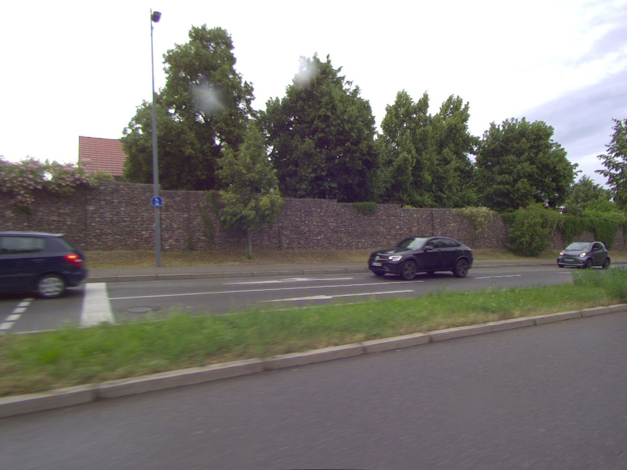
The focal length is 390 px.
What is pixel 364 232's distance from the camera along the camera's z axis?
24.4 m

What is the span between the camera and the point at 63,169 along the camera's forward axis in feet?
53.9

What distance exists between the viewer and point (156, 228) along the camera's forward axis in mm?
15939

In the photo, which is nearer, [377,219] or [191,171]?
[191,171]

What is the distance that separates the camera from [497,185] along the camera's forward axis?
3419cm

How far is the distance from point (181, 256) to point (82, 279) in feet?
28.3

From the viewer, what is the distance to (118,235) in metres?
17.5

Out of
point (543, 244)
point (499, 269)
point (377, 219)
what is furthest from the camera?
point (543, 244)

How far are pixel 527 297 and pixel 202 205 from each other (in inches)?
598

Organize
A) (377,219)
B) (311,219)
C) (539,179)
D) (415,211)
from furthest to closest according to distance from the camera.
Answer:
(539,179) → (415,211) → (377,219) → (311,219)

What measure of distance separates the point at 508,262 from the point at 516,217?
9228 mm

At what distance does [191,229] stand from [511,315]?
1562 centimetres

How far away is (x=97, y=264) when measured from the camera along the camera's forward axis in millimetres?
9436

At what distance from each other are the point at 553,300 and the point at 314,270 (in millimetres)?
8883

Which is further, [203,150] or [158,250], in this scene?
[203,150]

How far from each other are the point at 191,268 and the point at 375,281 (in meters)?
6.55

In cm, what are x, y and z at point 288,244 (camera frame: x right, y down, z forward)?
(-139, 53, 2165)

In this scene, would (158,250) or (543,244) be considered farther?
(543,244)

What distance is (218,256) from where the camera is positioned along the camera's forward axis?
1859cm

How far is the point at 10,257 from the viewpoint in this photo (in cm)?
869

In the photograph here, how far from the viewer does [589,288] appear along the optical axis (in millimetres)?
9868

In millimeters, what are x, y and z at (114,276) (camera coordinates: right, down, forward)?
(-6094, 1222, 12033)

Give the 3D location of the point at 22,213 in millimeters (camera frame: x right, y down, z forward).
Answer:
(-11654, -832, 15859)
